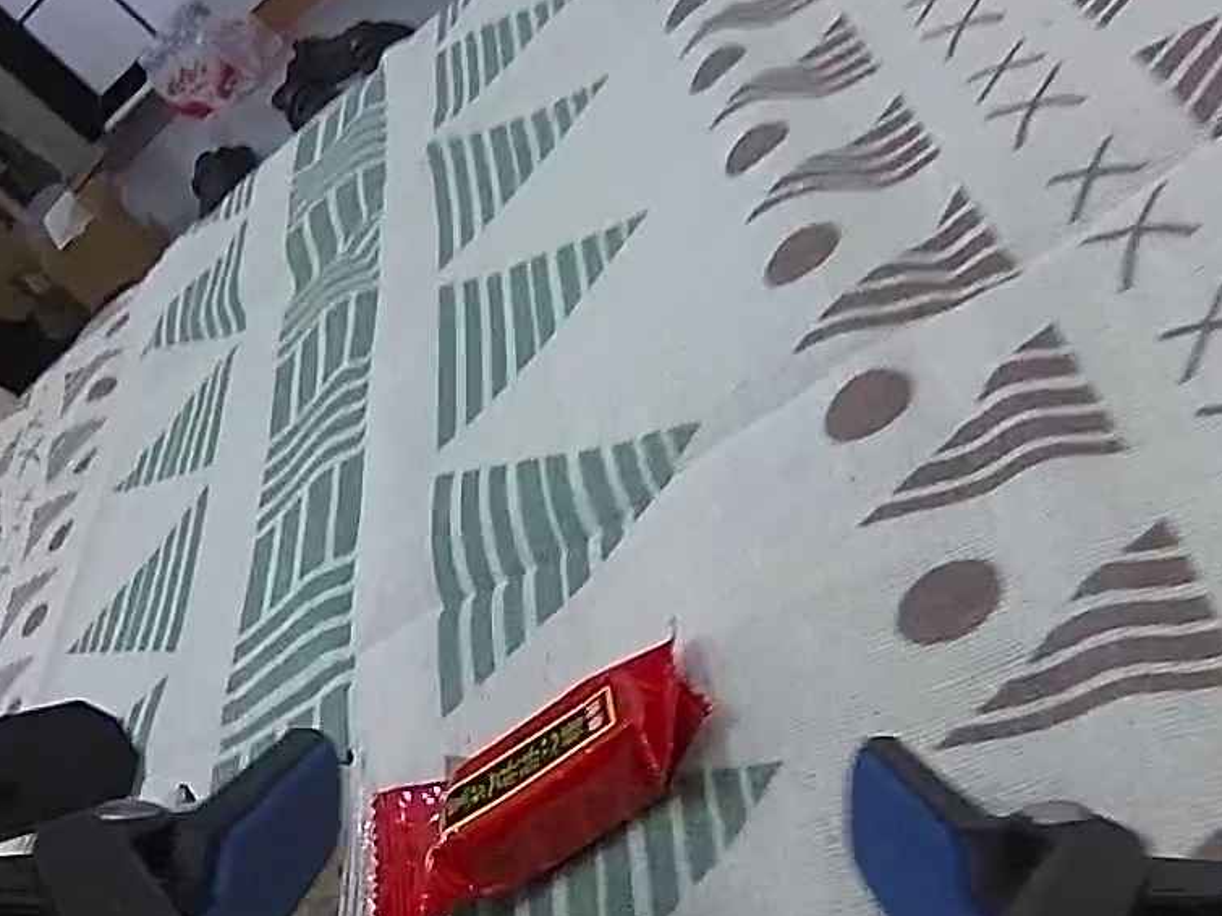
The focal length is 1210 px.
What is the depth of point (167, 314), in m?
0.503
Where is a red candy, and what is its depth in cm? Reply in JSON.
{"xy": [588, 766], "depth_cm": 18.8}
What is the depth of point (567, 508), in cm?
24.9
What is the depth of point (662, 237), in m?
0.284
